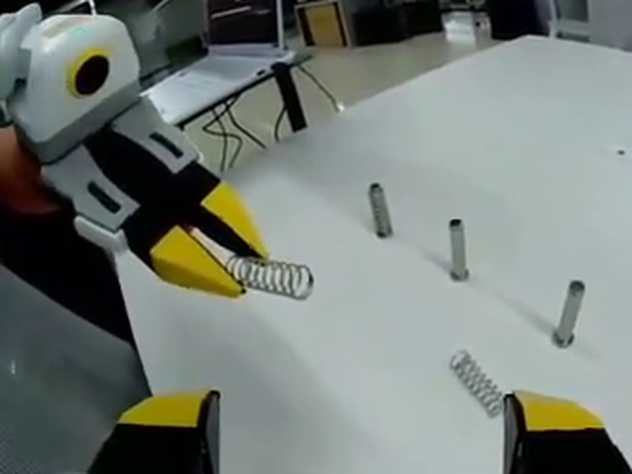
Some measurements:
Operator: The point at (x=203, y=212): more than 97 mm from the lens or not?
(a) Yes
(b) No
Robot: a
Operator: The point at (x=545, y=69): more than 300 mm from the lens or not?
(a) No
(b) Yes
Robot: b
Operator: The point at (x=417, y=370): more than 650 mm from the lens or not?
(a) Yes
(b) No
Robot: b
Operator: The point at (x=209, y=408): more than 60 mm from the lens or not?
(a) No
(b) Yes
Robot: b
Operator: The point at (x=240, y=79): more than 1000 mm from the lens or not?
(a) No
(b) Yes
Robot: a
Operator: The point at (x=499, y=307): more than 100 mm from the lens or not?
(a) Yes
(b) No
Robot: a
